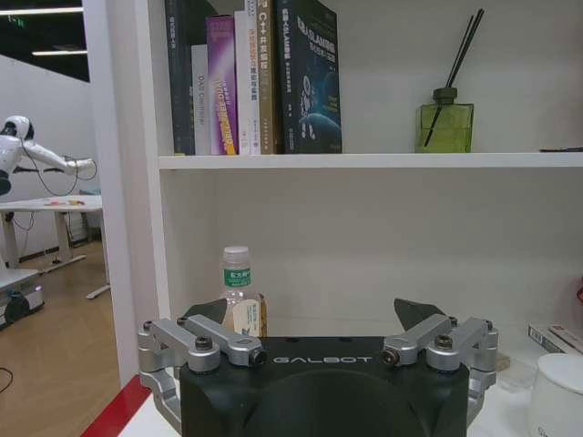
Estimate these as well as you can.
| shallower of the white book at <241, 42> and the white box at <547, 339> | The white book. |
